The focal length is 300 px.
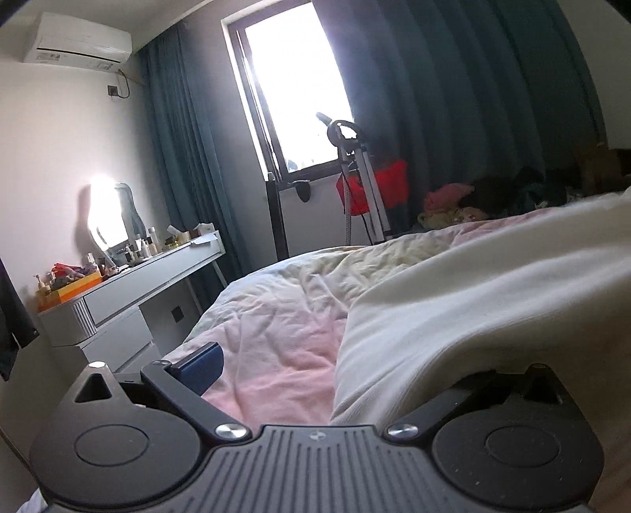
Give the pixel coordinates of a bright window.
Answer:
(292, 87)

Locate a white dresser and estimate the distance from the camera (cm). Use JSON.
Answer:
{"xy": [130, 292], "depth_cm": 109.2}

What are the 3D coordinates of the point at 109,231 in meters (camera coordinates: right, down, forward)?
(-1.236, -0.228, 1.440)

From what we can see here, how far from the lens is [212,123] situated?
1.772 meters

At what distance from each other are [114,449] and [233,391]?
315 mm

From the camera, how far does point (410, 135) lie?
1478mm

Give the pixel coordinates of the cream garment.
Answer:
(473,284)

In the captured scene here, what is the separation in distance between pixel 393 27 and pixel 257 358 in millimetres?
1865

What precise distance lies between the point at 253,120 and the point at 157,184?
836 mm

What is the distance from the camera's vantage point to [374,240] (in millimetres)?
1263

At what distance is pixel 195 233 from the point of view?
5.864 ft

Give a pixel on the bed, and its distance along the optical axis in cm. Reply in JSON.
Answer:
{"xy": [275, 336], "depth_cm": 42.5}

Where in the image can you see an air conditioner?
[77,40]

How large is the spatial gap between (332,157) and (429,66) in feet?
2.809

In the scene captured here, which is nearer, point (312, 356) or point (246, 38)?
point (312, 356)

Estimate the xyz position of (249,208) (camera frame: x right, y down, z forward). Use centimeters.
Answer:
(-45.3, -41.5, 195.1)

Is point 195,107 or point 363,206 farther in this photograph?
point 195,107

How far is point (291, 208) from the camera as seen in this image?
1.854 meters

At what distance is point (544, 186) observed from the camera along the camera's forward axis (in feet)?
3.391

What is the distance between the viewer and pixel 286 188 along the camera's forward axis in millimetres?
1841

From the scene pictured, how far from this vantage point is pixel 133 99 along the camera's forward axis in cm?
162.0

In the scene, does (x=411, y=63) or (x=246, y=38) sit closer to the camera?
(x=411, y=63)
